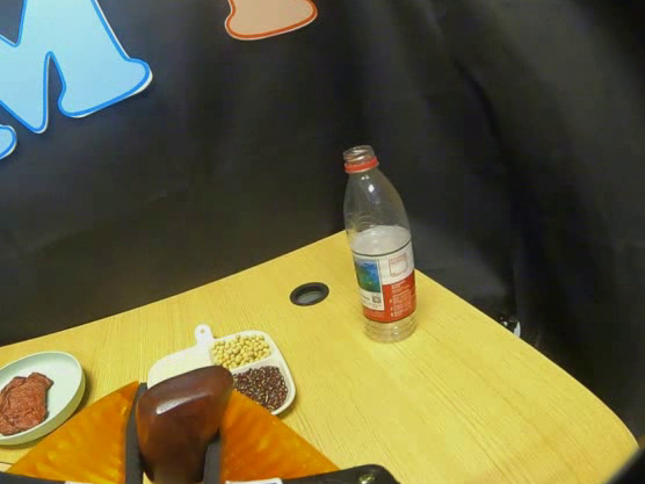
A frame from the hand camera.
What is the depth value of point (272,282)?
Point (272,282) sits about 54.2 cm away.
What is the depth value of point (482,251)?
Point (482,251) sits about 67.0 cm away.
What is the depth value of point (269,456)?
Point (269,456) sits about 9.4 cm away.
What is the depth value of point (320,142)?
Point (320,142) sits about 54.5 cm away.
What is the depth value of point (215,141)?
Point (215,141) sits about 48.7 cm away.
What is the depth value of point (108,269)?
Point (108,269) sits about 50.0 cm away.
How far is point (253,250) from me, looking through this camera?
57.3 cm, roughly.
